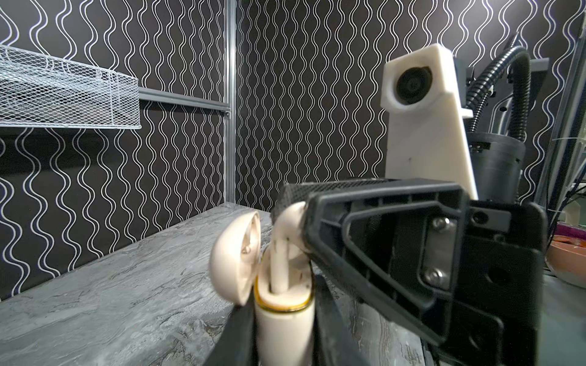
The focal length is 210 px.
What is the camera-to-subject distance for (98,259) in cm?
50.5

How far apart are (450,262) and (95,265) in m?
0.676

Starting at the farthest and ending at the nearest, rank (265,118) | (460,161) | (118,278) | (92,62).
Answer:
1. (265,118)
2. (92,62)
3. (118,278)
4. (460,161)

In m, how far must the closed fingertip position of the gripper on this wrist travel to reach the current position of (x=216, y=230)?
0.643

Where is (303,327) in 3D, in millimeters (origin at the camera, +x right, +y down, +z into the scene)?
(5, 46, 64)

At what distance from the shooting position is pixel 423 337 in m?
0.086

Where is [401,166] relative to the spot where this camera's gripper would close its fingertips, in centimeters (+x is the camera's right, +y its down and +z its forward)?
(7.7, -5.4, 4.3)

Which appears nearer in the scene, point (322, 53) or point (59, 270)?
point (59, 270)

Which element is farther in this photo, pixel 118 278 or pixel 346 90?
pixel 346 90

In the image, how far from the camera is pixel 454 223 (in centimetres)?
9.1

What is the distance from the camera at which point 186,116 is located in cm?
73.6

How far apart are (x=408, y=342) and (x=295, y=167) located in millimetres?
577

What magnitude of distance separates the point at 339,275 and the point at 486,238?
0.078 m

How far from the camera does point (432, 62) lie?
0.111 metres

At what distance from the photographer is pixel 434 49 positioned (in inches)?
4.30

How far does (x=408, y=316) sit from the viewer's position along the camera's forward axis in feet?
0.263

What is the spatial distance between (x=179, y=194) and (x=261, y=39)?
2.085 ft

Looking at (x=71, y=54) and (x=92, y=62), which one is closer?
(x=71, y=54)

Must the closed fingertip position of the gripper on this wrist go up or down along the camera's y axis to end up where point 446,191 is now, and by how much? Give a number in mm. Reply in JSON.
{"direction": "up", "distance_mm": 42}

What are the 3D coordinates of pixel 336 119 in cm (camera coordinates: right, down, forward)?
(17.0, -16.9, 71.8)

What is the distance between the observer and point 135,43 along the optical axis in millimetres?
568

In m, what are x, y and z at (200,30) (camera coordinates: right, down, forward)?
(-0.320, -0.476, 0.745)

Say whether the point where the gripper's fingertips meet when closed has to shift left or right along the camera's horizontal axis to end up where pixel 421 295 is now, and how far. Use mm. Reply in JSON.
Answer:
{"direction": "right", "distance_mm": 57}

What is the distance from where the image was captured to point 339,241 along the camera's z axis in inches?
2.74

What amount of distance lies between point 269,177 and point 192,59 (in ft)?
1.637

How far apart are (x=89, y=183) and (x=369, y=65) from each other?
83.9cm

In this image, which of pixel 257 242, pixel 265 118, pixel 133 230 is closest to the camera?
pixel 257 242
